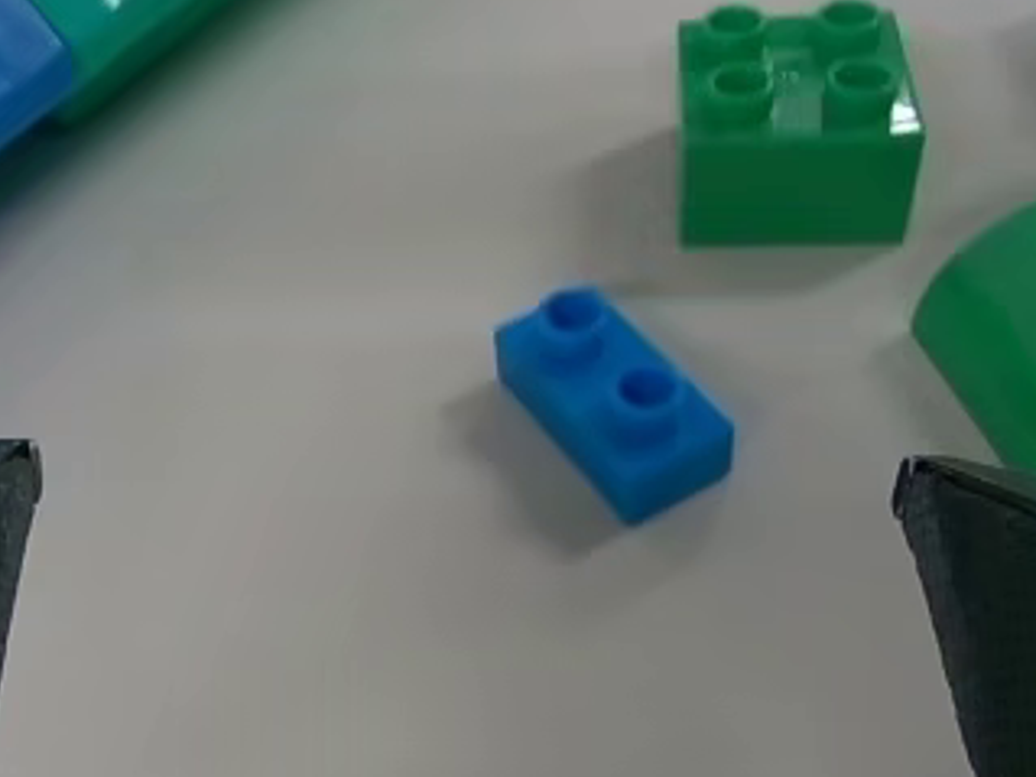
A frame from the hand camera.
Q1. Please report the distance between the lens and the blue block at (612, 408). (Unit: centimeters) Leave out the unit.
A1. 15.2

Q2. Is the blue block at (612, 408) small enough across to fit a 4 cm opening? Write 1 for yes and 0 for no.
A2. 1

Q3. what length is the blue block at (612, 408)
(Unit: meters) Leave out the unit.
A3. 0.030

